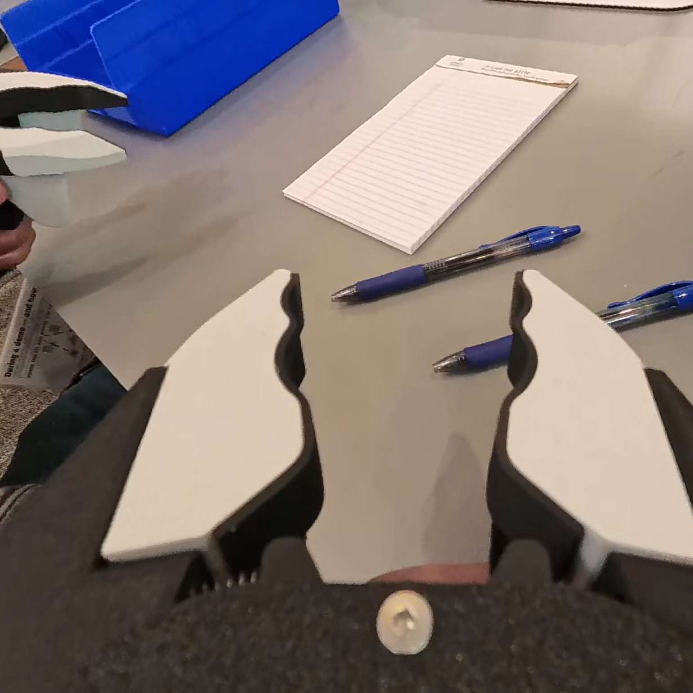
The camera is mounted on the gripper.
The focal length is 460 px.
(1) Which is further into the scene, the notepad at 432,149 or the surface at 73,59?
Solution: surface at 73,59
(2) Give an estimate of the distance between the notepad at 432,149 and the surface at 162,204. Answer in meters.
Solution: 0.223
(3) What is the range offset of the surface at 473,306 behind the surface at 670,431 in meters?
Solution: 0.162
